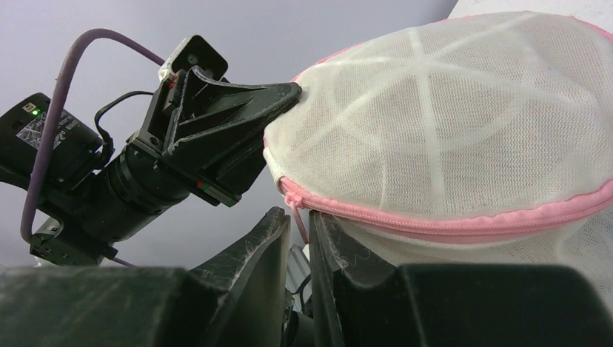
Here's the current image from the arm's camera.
Find the distance between the spot at pixel (x=514, y=156) and the camera. I need it in millimetres. A rough figure will do. Spell it out.
=> one hundred twenty-two millimetres
Range to the spot at pixel (x=557, y=216) (millimetres)? A rough figure will do. Spell it out.
=> one hundred thirteen millimetres
the depth at the spot at pixel (x=213, y=234) (millimetres)? A rough figure will do. Spell it out.
=> six hundred seventy-seven millimetres
Compared with the spot at pixel (x=212, y=52), is the spot at pixel (x=518, y=120) farther from the camera? Return a boolean.
=> false
If I'm looking through this camera, how far away is the spot at pixel (x=224, y=67) (millimetres)? A rough figure will do. Spell it out.
=> two hundred ninety-seven millimetres
Work out how far the spot at pixel (x=206, y=32) is from the camera's viewpoint. I need it in millimetres. A rough figure will do. Spell it out.
=> six hundred ten millimetres
Between the spot at pixel (x=557, y=216) and the spot at pixel (x=213, y=234), how far is it (millimetres)? A rough figure will do. Spell it out.
=> six hundred forty-two millimetres
